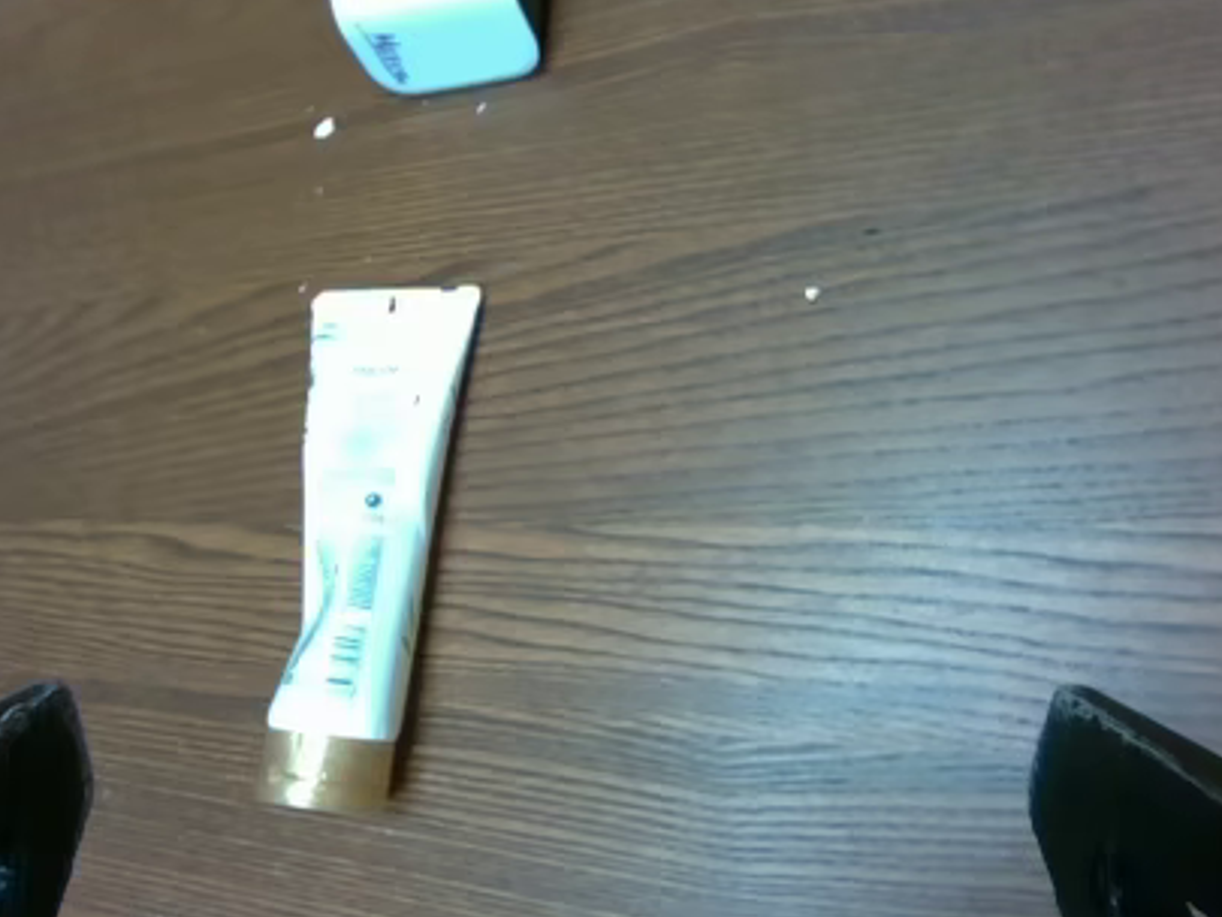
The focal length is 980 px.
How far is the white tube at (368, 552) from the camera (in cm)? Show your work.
Physical size ≈ 21.2 cm
Edges: (339, 809), (398, 290)
Size in pixels = √((398 − 339)² + (809 − 290)²) = 522 px
Distance = focal length × physical size / size in pixels = 980 × 21.2 / 522 = 39.8 cm
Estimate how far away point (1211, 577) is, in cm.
29.6
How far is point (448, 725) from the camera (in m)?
0.375
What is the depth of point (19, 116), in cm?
61.1
